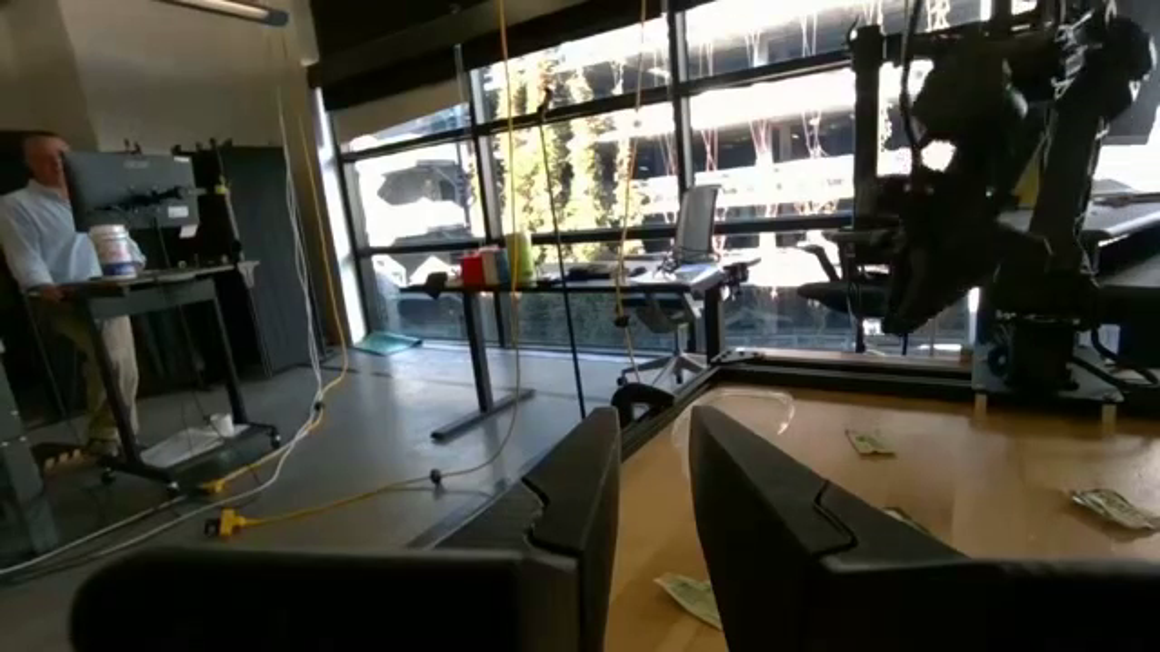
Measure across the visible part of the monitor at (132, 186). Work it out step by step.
Actual span: about 30.4 cm
Endpoints: (131, 154), (134, 228)
Span in the image = sqrt((134 - 131)^2 + (228 - 154)^2) = 74 px
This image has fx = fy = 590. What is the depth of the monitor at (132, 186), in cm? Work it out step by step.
Distance = focal length * actual span / span in the image = 590 * 30.4 / 74 = 242.4 cm
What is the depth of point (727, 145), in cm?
307.9
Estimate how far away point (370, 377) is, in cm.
396.9
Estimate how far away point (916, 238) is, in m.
0.507
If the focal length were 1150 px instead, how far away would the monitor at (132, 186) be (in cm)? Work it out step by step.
Distance = focal length * actual span / span in the image = 1150 * 30.4 / 74 = 472.4 cm
